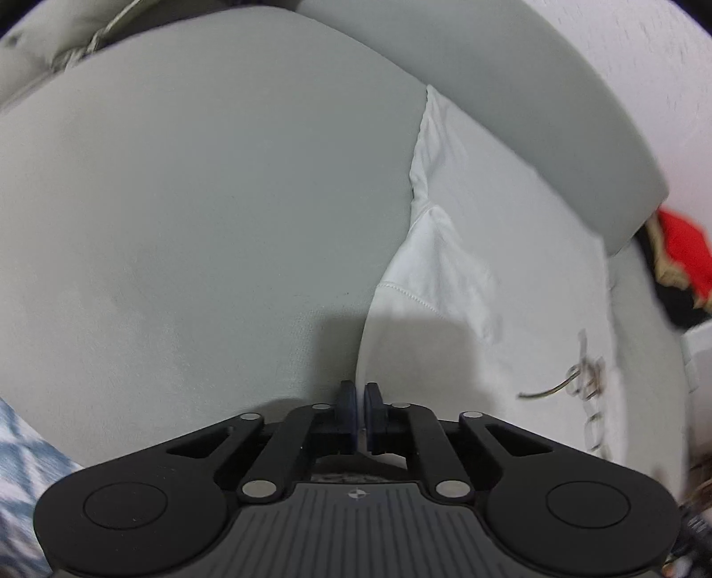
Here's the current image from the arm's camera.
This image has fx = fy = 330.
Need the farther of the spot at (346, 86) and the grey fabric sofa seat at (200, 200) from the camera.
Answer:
The spot at (346, 86).
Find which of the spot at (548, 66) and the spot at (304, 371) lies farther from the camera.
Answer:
The spot at (548, 66).
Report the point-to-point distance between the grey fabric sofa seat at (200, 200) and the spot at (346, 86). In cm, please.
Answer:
24.2 centimeters.
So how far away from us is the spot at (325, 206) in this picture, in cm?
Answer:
21.4 centimeters.
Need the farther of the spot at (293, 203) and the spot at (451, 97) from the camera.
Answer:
The spot at (451, 97).
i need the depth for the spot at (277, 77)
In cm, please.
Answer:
26.0 centimeters.
